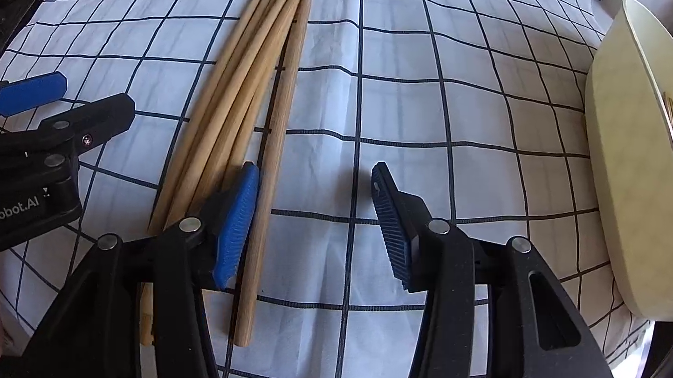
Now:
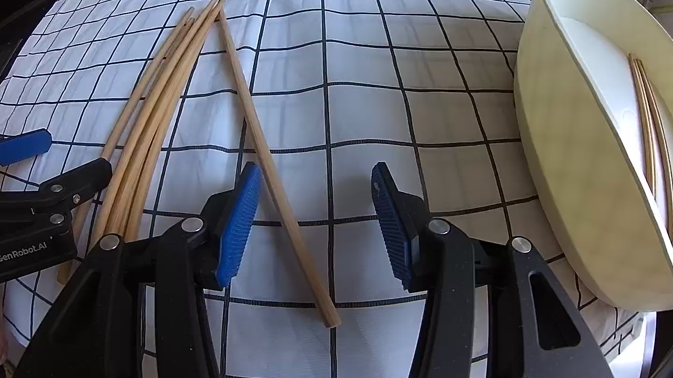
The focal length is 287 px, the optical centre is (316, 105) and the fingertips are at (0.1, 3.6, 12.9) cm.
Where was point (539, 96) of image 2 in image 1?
[620, 121]
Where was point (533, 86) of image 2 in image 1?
[614, 111]
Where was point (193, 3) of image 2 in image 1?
out of view
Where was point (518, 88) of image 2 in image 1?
[594, 109]
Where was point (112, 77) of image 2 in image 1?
[176, 34]
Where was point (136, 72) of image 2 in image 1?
[210, 31]
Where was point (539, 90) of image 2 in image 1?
[621, 117]
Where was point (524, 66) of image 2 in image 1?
[604, 91]
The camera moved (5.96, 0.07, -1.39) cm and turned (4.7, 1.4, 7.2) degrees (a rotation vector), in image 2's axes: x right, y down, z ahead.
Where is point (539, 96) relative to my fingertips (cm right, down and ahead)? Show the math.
In image 1: (620, 121)
Lens distortion: too large to triangulate
Depth by eye ≈ 11.1 cm
Right of the camera ≈ 11.2 cm
Down from the camera ≈ -0.5 cm
From the fingertips = (right, down, depth) - fingertips = (11.2, -0.5, 11.1) - (0.1, 3.6, 12.9) = (11.1, -4.1, -1.8) cm
If I closed now, would that point be between the fingertips? no
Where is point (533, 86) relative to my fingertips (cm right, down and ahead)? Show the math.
In image 1: (614, 111)
Lens distortion: too large to triangulate
Depth by eye ≈ 11.7 cm
Right of the camera ≈ 11.3 cm
Down from the camera ≈ -1.0 cm
From the fingertips = (right, down, depth) - fingertips = (11.3, -1.0, 11.7) - (0.1, 3.6, 12.9) = (11.2, -4.6, -1.2) cm
If I closed now, would that point be between the fingertips? no
